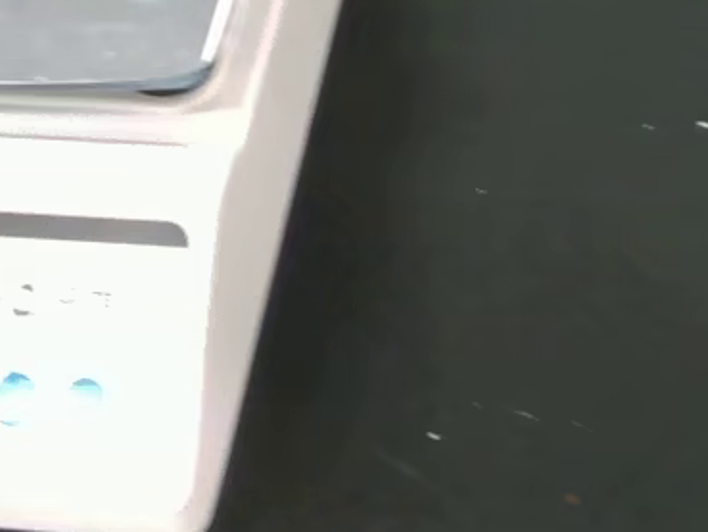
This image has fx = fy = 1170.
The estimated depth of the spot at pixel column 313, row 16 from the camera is 358 mm.
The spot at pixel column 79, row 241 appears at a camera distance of 286 mm.
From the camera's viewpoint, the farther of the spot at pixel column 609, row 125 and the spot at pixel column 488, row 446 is the spot at pixel column 609, row 125.
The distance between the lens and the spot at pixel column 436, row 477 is 305 mm.
